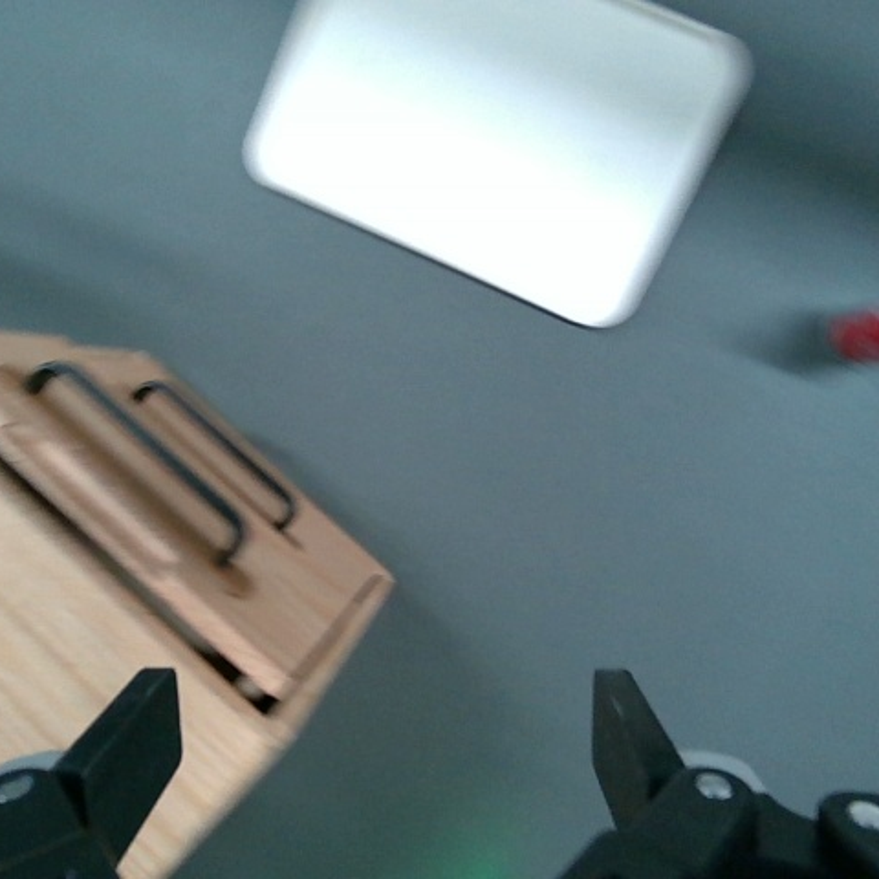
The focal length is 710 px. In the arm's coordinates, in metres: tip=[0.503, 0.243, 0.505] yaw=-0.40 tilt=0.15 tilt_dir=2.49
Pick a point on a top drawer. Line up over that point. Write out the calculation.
Top drawer: pixel (151, 533)
Spot straight below the gripper: (494, 444)
Error right in the image ~ -0.166 m
Error up in the image ~ -0.014 m
Image right, in the arm's axes = (cos(yaw), sin(yaw)) = (cos(-0.40), sin(-0.40)) = (0.921, -0.389)
Image up, in the arm's axes = (-sin(yaw), cos(yaw)) = (0.389, 0.921)
Move = error right * image right + error up * image up = -0.166 * (0.921, -0.389) + (-0.014) * (0.389, 0.921) = (-0.158, 0.052) m
Goal = tip + move = (0.503, 0.243) + (-0.158, 0.052) = (0.345, 0.295) m
Length of the move = sqrt((-0.158)**2 + 0.052**2) = 0.166 m
Lined up already (within 0.02 m)? 0.166 >= 0.02, so no
